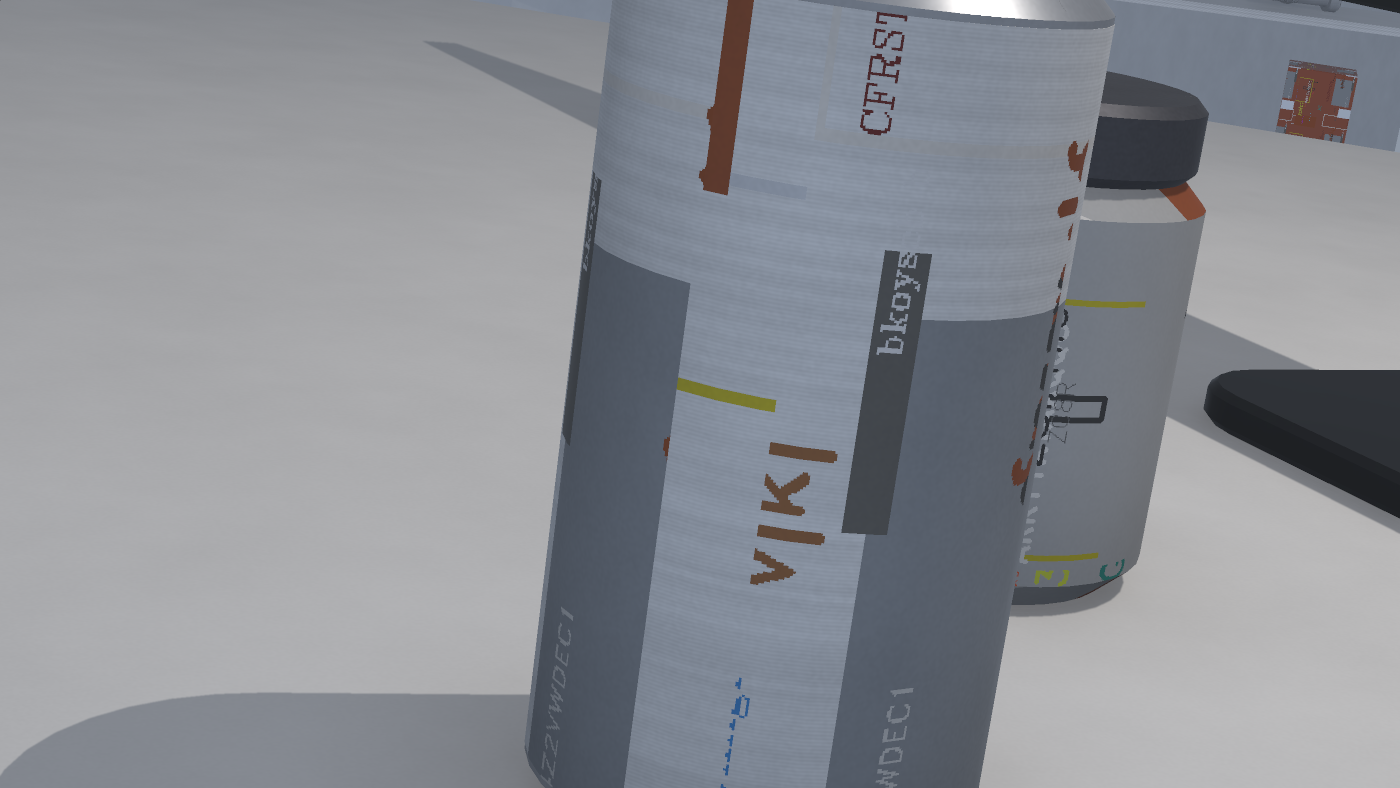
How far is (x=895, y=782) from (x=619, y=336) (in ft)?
0.228

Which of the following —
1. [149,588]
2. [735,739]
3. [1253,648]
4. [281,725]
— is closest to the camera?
[735,739]

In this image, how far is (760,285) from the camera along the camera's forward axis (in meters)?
0.276

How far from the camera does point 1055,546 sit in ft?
1.351

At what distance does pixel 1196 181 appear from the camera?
38.11 inches

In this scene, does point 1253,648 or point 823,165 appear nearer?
point 823,165

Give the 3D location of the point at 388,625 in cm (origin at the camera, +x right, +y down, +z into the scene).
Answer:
(-5.1, 3.8, 37.1)

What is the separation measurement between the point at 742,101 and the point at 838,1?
0.017 m

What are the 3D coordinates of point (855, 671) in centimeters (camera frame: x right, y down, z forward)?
(2.0, 3.6, 28.9)

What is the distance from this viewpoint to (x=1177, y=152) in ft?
1.322

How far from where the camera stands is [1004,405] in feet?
0.947

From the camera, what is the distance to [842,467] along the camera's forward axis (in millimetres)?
281

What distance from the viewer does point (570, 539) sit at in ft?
0.992

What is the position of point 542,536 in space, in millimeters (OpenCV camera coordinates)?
(-30, 27, 422)

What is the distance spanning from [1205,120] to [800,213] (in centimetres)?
16.3

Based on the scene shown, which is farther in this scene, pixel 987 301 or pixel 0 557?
pixel 0 557

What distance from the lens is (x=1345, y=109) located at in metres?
2.169

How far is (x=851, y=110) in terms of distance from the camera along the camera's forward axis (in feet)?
0.881

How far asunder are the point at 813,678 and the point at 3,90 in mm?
597

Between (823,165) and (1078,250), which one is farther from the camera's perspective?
(1078,250)

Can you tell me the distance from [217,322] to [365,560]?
15.9cm

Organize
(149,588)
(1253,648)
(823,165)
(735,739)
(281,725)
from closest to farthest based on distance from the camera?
(823,165)
(735,739)
(281,725)
(149,588)
(1253,648)
